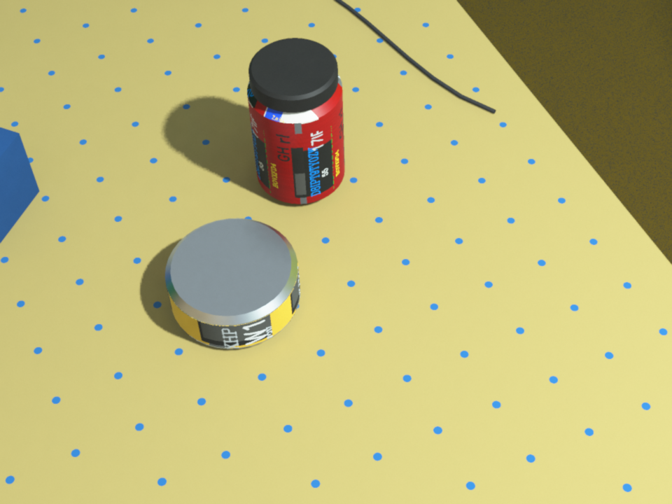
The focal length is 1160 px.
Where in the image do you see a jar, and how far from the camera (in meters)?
(297,120), 0.741 meters

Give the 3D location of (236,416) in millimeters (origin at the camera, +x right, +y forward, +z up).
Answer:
(-61, 711, -101)

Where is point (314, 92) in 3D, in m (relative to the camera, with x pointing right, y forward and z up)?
(-0.013, 0.731, 0.100)

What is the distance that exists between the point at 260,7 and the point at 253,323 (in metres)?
0.329

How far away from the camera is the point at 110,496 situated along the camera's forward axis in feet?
2.234

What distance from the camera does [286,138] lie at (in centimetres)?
75.3

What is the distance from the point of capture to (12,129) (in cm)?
86.5

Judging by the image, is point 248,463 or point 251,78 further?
point 251,78

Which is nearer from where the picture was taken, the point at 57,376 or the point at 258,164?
the point at 57,376

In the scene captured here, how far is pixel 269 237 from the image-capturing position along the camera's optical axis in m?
0.751

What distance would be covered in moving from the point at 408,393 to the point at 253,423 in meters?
0.097

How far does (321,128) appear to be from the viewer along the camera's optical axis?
0.753m

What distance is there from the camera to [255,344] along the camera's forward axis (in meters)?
0.738

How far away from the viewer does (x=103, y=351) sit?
0.743m

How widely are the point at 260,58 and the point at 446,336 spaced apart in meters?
0.215

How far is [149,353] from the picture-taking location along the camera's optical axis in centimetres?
74.1

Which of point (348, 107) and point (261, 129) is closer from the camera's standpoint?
point (261, 129)

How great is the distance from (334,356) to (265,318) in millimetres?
52
